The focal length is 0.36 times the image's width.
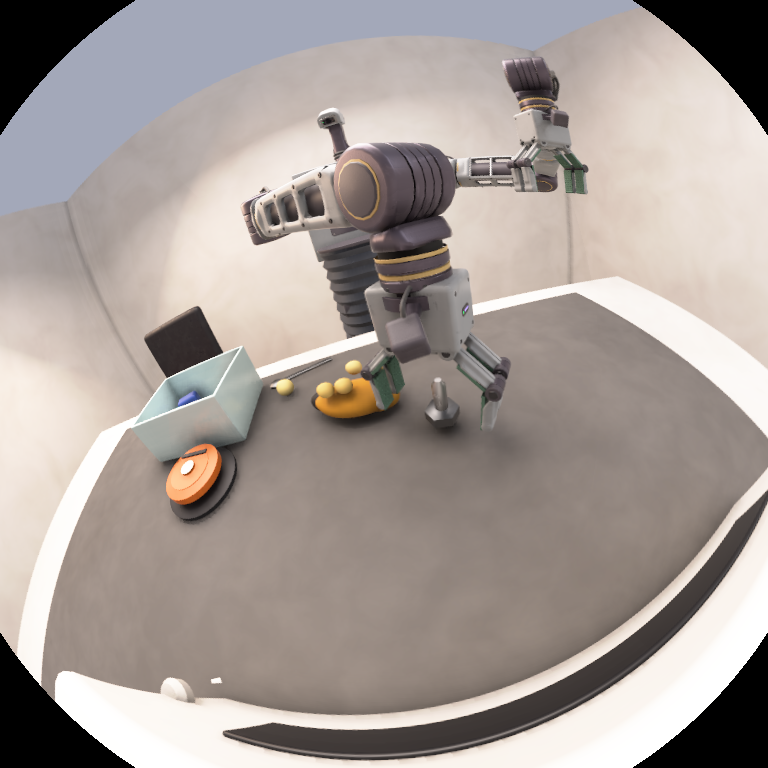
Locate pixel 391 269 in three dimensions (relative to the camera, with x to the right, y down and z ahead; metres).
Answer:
(0.006, -0.087, 0.197)

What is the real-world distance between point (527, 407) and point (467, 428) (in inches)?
3.34

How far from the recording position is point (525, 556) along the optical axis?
0.18 m

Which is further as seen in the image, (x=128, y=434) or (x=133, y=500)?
(x=128, y=434)

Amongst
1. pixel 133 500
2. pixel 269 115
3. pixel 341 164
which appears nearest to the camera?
pixel 341 164

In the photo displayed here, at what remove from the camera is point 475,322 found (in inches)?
20.49

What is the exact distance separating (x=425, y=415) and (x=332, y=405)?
4.84 inches

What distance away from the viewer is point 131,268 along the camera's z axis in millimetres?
1407

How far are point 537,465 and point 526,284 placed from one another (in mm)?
2330

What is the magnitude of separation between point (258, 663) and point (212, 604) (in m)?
0.09

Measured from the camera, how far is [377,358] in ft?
0.93

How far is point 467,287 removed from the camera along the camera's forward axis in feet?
0.72

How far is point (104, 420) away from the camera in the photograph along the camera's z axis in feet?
4.50

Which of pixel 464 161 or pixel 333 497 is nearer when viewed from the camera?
pixel 333 497

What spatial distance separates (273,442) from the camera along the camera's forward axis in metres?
0.38

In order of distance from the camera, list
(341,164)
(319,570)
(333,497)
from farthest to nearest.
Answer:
(333,497) > (319,570) > (341,164)

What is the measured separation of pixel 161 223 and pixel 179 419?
2.04 metres

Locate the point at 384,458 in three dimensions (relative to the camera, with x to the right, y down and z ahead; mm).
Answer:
(1, 86, 311)

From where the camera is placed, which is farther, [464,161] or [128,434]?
[464,161]

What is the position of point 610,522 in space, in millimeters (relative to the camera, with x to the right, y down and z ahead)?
(210, 128, 171)

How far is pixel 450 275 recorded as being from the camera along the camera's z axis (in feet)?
0.68

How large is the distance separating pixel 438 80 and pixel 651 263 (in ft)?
6.39

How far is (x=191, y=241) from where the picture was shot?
146.1 centimetres
